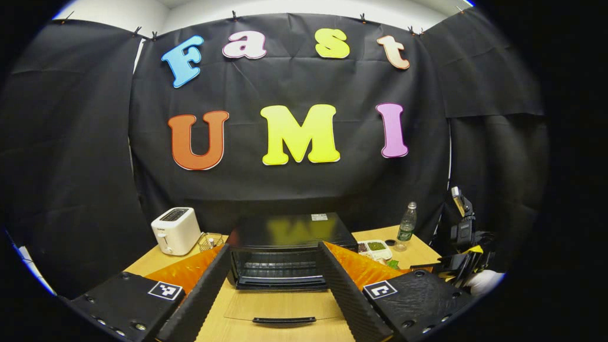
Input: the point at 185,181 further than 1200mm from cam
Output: nope
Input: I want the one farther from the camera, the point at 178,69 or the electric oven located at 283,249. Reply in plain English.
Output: That would be the point at 178,69.
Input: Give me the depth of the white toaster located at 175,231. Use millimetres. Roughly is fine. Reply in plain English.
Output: Approximately 494mm.
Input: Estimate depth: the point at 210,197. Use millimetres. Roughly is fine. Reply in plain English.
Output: 740mm from the camera.
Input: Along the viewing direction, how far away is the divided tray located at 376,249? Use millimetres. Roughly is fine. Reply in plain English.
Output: Maybe 603mm.
